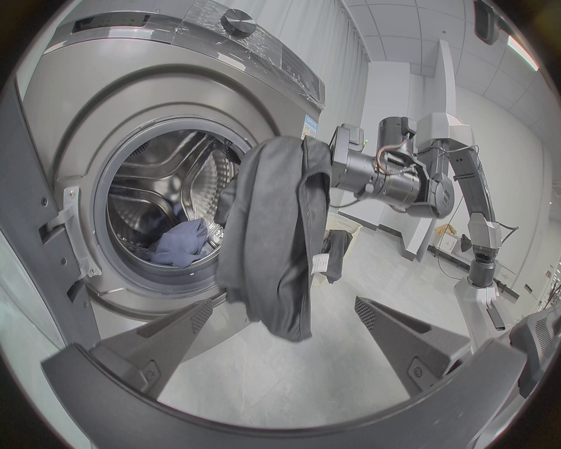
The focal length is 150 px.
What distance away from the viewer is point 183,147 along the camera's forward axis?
38.9 centimetres

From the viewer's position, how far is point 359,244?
60.74 inches

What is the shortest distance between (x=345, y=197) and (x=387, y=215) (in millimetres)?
824

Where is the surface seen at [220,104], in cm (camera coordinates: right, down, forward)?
(-9.3, -18.7, 18.8)

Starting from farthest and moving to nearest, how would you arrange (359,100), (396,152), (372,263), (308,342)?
(359,100) > (372,263) > (308,342) > (396,152)

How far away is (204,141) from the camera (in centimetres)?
43.5

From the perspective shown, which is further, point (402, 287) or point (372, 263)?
point (372, 263)

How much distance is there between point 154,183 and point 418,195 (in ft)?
1.992

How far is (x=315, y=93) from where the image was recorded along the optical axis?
291 millimetres

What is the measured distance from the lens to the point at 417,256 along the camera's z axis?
4.641ft

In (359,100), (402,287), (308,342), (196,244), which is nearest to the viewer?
(196,244)

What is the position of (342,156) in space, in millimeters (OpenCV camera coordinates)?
(72, -79, 159)

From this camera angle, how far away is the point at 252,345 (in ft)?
1.454

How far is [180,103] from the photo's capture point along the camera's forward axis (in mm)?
149

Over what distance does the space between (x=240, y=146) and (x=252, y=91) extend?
9.9cm

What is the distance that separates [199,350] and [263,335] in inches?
9.31

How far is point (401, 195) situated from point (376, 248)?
1.699m

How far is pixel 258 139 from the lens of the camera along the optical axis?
26.6cm

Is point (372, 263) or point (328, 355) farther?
point (372, 263)

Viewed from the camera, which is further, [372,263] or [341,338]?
[372,263]

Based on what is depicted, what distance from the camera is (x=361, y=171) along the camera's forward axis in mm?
164

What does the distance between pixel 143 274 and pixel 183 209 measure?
29.3cm

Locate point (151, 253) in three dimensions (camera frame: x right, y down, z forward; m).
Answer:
(-0.364, 0.083, 0.345)
